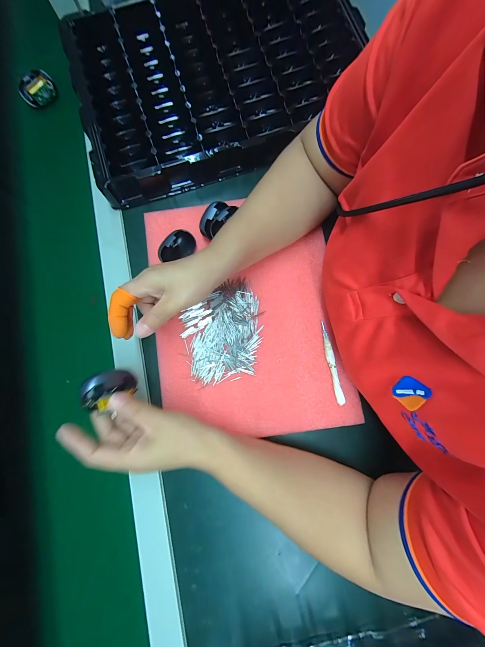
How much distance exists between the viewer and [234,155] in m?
0.351

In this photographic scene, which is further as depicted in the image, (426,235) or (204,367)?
(204,367)

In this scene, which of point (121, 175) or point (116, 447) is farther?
point (121, 175)

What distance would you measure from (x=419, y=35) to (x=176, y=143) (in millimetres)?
346

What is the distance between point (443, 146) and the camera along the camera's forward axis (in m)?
0.151

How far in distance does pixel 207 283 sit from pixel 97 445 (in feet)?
0.655

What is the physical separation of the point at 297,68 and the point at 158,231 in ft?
1.120

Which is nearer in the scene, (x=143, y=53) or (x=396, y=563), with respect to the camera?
(x=396, y=563)

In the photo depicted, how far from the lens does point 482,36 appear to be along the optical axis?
0.121 meters

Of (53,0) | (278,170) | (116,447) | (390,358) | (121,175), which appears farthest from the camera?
(53,0)

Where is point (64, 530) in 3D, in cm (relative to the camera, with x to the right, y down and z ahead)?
(-38.3, 44.6, 50.5)

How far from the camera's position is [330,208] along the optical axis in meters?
0.318

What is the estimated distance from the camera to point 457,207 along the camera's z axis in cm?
14.6

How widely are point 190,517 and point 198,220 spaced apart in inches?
16.12

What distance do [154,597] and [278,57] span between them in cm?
83.0

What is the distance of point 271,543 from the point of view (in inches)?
11.84

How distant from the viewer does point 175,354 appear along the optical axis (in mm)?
330

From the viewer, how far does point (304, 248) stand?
0.347 metres

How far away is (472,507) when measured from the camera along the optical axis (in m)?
0.156

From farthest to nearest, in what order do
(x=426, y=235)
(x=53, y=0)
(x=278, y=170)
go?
(x=53, y=0) > (x=278, y=170) > (x=426, y=235)

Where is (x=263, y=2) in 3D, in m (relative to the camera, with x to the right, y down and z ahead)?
(0.036, -0.542, 0.397)

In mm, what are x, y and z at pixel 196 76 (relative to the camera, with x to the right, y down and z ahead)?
(-80, -424, 403)

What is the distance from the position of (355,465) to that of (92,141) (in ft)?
1.907
